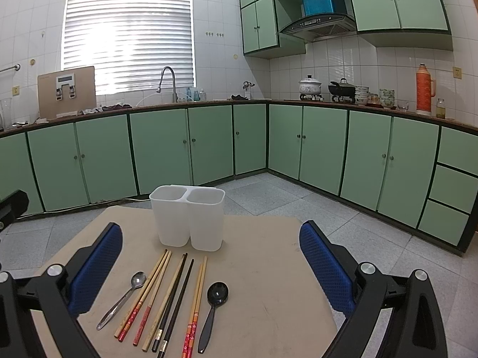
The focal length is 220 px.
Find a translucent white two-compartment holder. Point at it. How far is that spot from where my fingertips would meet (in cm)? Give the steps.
Where the fingertips would meet: pixel (212, 220), depth ≈ 12.9 cm
Translucent white two-compartment holder: pixel (184, 211), depth ≈ 42.1 cm
Ahead = object depth - fingertip depth = 42.1 - 12.9 = 29.2 cm
Right of the fingertips ≈ -5.3 cm
Down from the fingertips ≈ 6.3 cm
Distance = √(ahead² + right² + down²) = √(29.2² + (-5.3)² + 6.3²) = 30.3 cm
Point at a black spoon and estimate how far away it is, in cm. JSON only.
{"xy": [217, 293], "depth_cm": 31.3}
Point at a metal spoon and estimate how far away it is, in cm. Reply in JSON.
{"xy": [138, 278], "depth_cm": 35.1}
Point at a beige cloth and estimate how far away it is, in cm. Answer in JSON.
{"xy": [273, 328], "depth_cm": 24.1}
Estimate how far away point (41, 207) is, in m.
1.400
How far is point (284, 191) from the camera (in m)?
1.882
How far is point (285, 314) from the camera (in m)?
0.264
